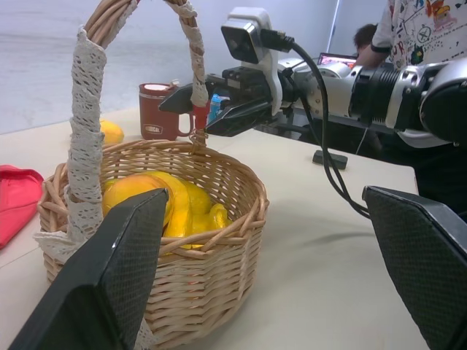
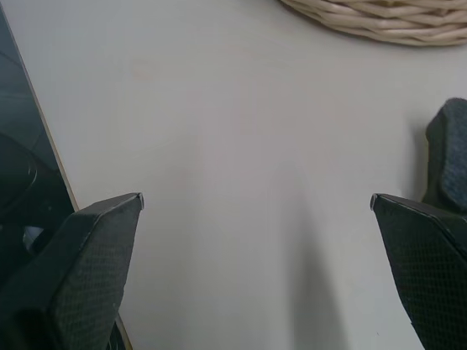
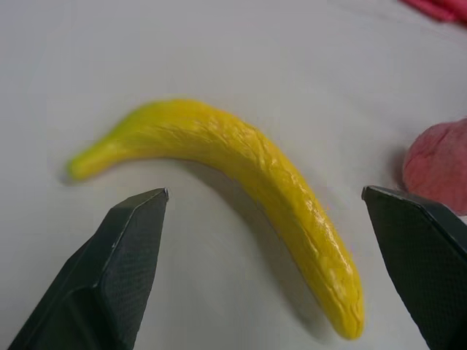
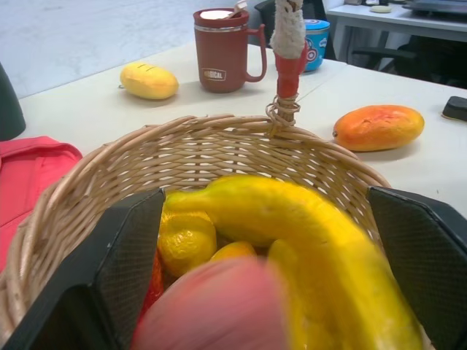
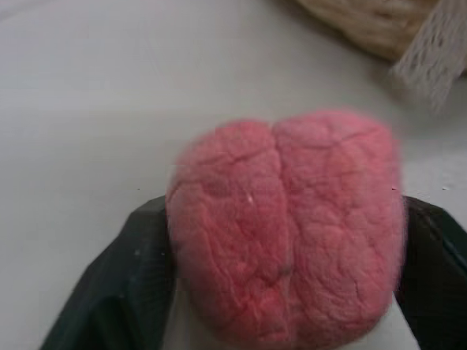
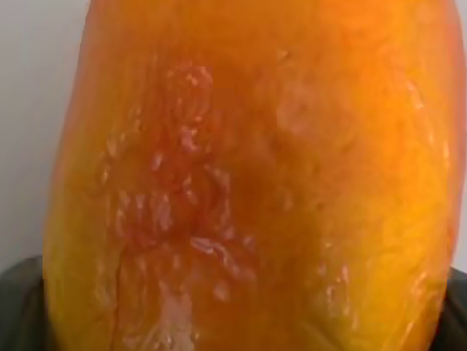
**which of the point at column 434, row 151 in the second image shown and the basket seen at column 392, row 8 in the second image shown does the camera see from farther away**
It would be the basket seen at column 392, row 8 in the second image shown.

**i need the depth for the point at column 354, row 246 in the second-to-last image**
It's 62 mm away.

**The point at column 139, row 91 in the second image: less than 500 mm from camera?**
yes

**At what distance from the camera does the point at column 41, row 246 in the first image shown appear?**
Close to 157 mm.

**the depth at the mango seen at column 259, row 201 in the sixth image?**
It's 58 mm away.

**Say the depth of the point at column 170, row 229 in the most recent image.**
Its depth is about 59 mm.

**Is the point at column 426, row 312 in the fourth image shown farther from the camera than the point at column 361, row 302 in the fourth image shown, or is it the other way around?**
Looks like the point at column 361, row 302 in the fourth image shown.

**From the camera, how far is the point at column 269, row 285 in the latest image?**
58 mm from the camera.

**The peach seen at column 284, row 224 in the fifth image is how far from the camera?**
Maybe 62 mm.

